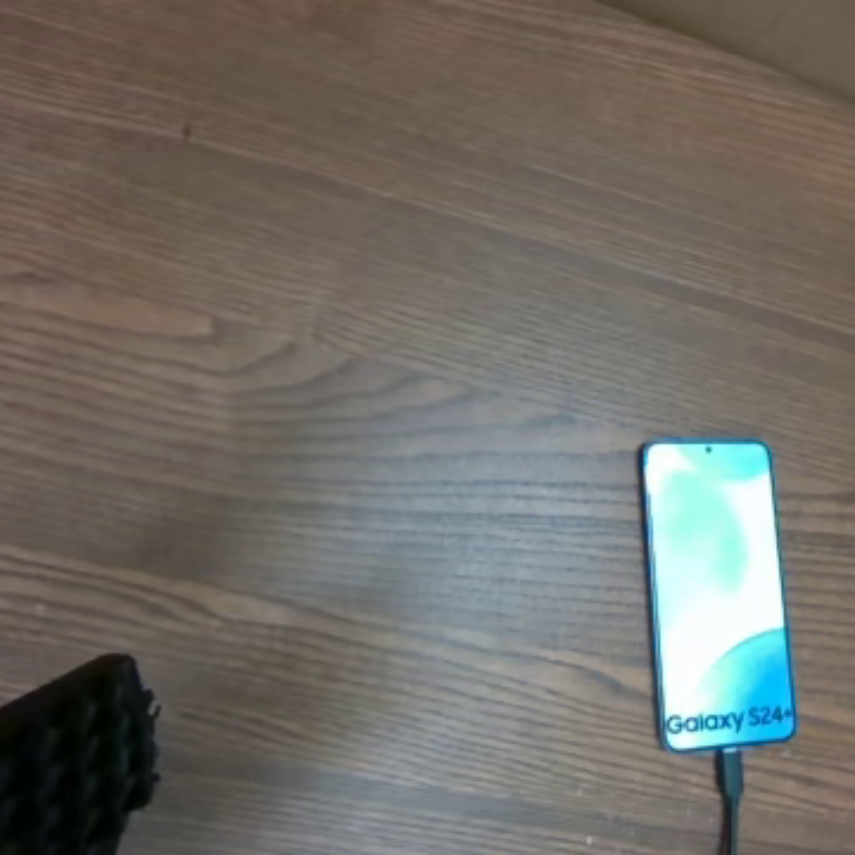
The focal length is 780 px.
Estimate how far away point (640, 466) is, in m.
0.41
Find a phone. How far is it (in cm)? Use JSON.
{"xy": [723, 654], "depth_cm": 39.8}
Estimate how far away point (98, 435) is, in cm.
35.1
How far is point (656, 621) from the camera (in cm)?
39.5
